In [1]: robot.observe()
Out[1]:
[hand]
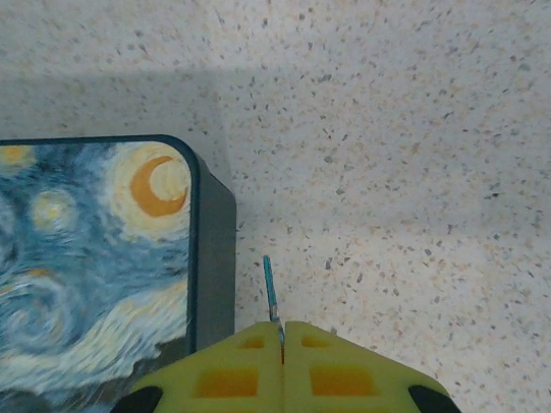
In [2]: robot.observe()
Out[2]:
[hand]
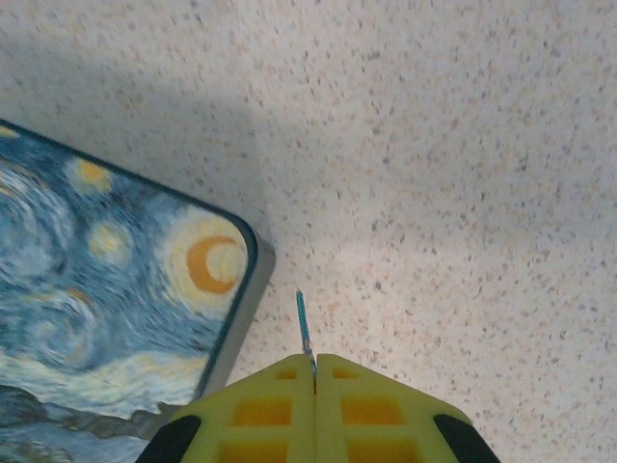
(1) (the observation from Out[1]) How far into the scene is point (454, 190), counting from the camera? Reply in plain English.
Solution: Looks like 7.6 inches.
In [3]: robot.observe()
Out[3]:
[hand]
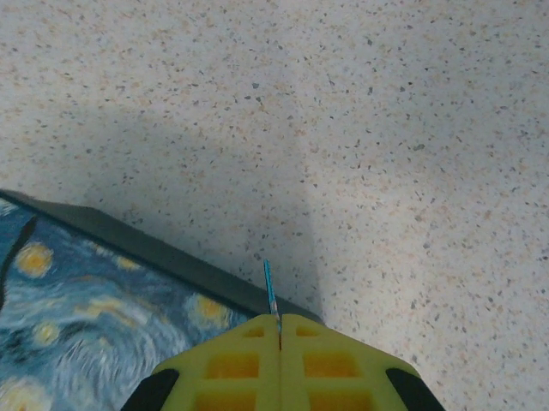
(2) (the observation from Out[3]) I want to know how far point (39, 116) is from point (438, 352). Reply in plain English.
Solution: roughly 11.1 inches
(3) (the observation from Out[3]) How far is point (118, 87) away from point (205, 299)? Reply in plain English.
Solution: ~6.1 inches
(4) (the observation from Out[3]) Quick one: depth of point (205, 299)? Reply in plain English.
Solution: Close to 4.9 inches.
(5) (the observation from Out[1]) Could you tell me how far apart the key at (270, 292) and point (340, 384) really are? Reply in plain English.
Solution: I'd say 4.8 inches.
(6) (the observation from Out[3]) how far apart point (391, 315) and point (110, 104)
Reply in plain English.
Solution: Looks like 8.5 inches.
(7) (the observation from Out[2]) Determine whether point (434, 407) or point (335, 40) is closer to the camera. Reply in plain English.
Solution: Point (434, 407) is closer to the camera.
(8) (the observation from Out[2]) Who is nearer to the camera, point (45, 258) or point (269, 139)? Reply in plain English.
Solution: That's point (45, 258).
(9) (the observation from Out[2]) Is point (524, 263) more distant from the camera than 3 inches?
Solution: Yes
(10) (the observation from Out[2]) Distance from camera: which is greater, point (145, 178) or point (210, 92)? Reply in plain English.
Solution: It would be point (210, 92).
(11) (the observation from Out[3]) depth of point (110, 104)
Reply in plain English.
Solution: About 8.1 inches.
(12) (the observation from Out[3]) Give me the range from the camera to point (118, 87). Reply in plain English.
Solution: Depth: 8.2 inches.
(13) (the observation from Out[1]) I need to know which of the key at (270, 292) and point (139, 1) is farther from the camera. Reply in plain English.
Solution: Probably point (139, 1).
